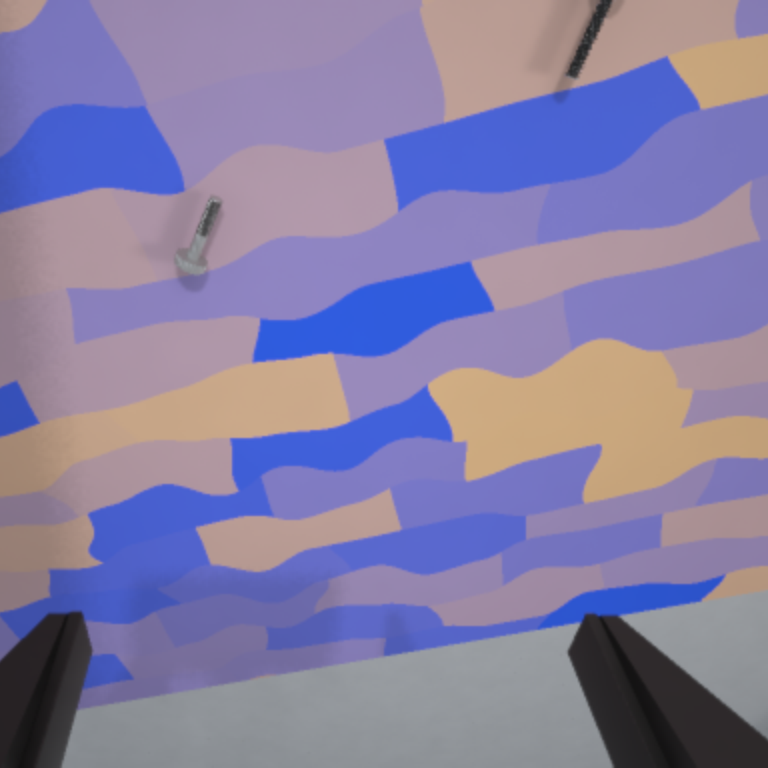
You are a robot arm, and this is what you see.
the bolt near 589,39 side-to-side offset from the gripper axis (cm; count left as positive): -6.6
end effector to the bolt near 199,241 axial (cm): 11.0
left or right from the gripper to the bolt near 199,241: left
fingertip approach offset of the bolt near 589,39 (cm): 11.1
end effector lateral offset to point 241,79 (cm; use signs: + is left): 1.8
